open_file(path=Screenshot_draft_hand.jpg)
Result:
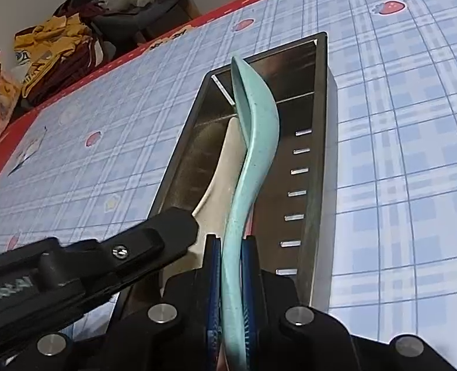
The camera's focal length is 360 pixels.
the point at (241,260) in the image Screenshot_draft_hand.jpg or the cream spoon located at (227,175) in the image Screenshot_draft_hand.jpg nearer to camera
point at (241,260) in the image Screenshot_draft_hand.jpg

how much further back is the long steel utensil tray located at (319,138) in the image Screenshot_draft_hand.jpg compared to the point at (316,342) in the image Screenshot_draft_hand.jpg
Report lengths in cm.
8.7

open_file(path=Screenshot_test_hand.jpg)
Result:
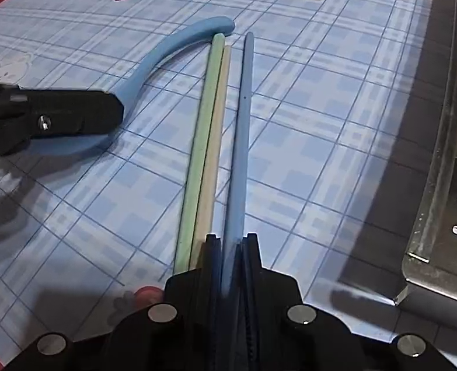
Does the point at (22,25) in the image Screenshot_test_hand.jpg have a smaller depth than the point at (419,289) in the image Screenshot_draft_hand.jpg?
no

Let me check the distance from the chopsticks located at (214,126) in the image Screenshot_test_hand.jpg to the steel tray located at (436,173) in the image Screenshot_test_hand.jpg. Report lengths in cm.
10.8

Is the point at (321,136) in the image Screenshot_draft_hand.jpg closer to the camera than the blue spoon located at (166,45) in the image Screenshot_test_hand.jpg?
yes

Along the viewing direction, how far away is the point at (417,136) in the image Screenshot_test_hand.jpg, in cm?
15.5

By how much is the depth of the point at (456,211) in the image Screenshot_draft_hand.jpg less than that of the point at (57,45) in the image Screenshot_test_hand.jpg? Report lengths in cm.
11.7

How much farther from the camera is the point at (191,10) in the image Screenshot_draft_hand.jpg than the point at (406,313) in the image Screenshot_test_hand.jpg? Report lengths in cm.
99.2

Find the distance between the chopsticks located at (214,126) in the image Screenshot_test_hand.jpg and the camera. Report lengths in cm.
17.4

